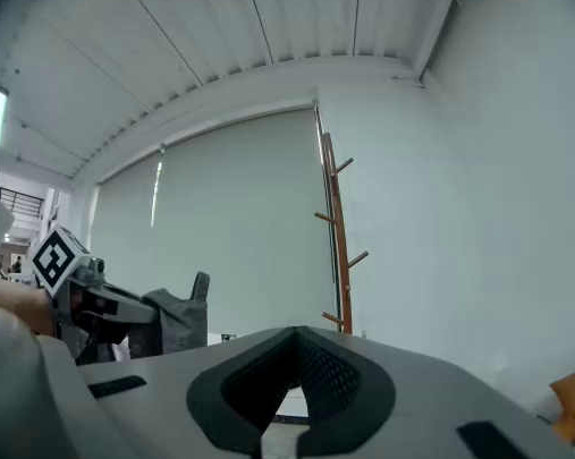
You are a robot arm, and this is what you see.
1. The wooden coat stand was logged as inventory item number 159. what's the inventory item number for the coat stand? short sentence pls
The coat stand is inventory item number 159.
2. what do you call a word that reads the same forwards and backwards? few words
A palindrome
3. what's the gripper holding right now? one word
Nothing
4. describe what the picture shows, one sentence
A wrist-camera view over a gray gripper with black fingers, looking up at a white room with large pale blinds, a wooden peg stand, and a second device with a black-and-white marker on the left.
5. Compute the depth of the spot at x=177, y=204 in camera coordinates. Give it in feet.
4.8 ft
6. Of the spot near x=177, y=316 and the spot at x=271, y=213, which one is farther from the camera?
the spot at x=271, y=213
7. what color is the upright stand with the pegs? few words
Reddish brown
